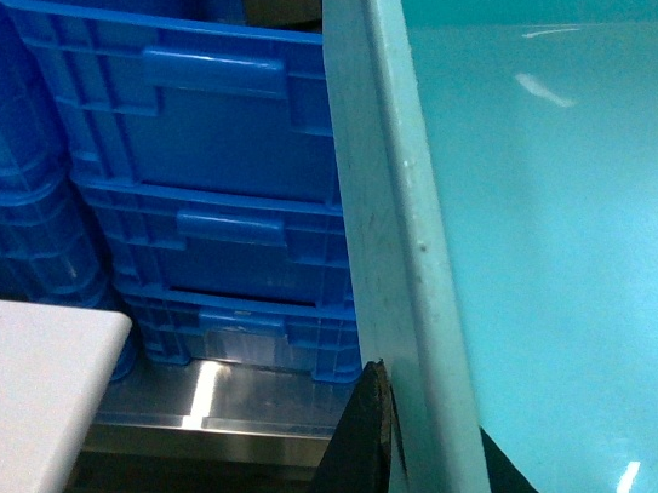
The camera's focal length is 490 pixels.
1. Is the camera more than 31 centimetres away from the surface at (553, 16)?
no
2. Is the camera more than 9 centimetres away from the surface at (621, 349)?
yes
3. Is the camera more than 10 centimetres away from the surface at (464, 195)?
yes
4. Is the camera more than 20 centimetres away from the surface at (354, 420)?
no
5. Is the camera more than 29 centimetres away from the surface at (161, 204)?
yes
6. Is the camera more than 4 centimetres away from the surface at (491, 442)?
yes
